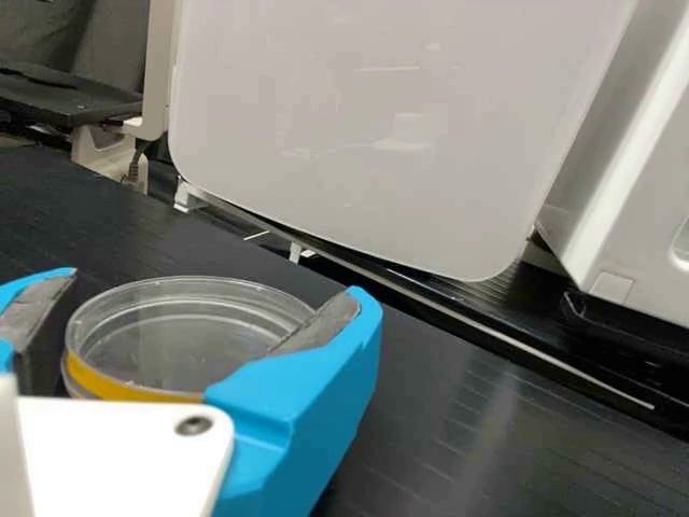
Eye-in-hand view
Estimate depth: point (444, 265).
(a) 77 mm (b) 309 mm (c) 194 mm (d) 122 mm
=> b
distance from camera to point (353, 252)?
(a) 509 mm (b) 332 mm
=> b
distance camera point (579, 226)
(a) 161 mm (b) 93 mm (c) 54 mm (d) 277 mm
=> d
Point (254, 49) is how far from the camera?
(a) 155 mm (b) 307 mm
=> b
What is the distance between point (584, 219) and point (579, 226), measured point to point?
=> 5 mm
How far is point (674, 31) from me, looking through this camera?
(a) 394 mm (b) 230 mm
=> b
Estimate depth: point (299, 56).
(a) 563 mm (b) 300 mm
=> b
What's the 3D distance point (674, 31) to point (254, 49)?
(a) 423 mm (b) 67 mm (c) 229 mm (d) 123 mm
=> c
